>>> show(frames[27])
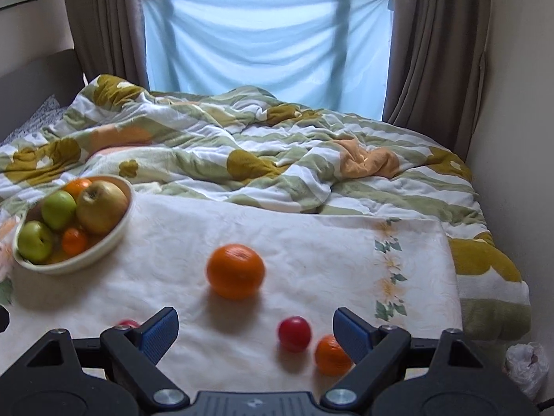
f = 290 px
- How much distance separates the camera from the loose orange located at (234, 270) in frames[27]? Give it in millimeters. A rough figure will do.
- ~270 mm
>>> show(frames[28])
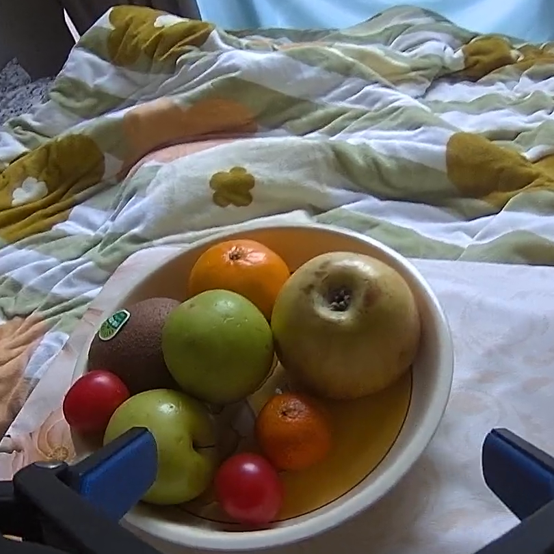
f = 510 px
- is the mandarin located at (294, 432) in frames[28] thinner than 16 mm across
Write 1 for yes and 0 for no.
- 0
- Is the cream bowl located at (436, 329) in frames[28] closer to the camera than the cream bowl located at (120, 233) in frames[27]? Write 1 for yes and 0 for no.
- 1
